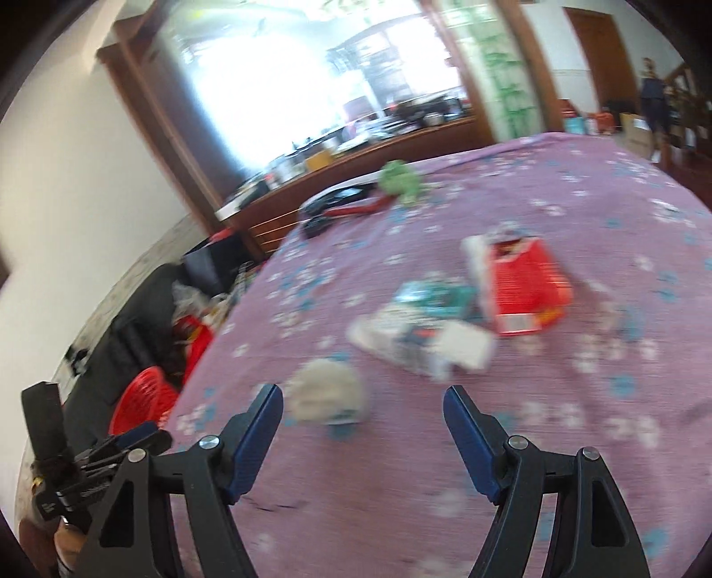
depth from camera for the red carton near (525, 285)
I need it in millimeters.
approx. 208 mm

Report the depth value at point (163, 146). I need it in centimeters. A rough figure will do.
approx. 104 cm

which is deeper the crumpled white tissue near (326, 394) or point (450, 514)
the crumpled white tissue near (326, 394)

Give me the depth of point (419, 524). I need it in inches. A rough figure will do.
approx. 6 in

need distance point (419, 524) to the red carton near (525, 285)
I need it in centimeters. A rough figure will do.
approx. 21 cm

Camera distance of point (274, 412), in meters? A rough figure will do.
approx. 0.10 m

